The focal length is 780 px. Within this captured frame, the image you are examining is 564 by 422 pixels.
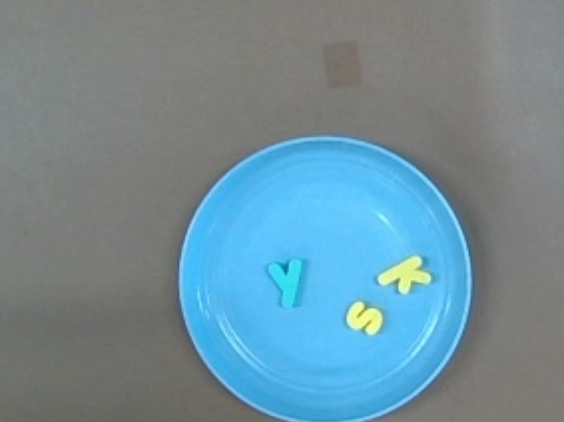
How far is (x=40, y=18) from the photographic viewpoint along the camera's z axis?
21.93 inches

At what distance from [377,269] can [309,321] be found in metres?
0.06

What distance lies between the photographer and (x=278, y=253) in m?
0.54

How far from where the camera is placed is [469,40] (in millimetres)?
521

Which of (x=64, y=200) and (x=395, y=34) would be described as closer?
(x=395, y=34)

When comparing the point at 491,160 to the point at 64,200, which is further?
the point at 64,200

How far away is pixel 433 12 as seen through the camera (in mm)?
523

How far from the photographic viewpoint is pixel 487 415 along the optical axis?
53.2 centimetres

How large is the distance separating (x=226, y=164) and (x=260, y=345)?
5.05 inches

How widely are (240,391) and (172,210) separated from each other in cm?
13.4

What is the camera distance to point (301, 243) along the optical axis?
537 mm

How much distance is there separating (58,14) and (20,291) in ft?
0.64

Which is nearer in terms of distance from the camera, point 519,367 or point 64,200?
point 519,367

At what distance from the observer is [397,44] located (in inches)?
20.75

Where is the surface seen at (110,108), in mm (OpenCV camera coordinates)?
(-116, -70, 554)

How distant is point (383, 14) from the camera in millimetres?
527

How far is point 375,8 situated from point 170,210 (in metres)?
0.20

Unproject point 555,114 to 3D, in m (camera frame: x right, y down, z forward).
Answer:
(0.187, -0.067, 0.516)

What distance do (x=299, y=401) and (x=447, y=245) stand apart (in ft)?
0.49

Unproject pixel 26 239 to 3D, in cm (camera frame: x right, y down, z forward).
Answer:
(-17.7, 2.1, 56.7)

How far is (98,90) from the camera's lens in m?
0.56
